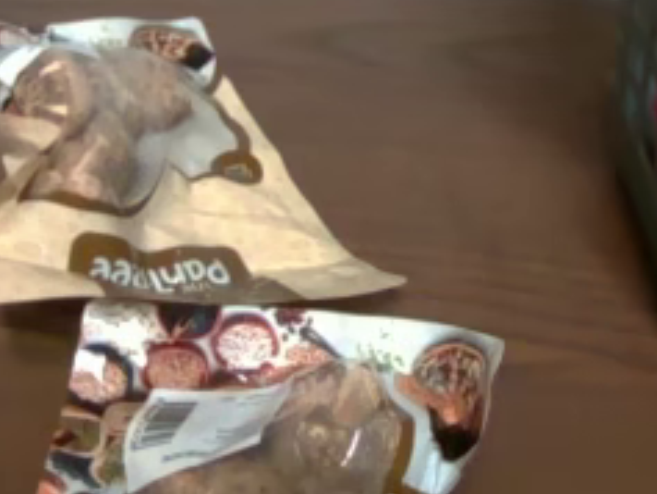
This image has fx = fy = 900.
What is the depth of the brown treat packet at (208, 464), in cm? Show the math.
Actual span ≈ 12.1 cm
Edges: (49, 461), (462, 471)
Apparent span = √((462 - 49)² + (471 - 461)²) = 413 px
Depth = focal length · actual span / apparent span = 900 · 12.1 / 413 = 26.4 cm
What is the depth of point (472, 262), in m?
0.376
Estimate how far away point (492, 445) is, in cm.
29.8
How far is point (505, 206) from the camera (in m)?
0.413
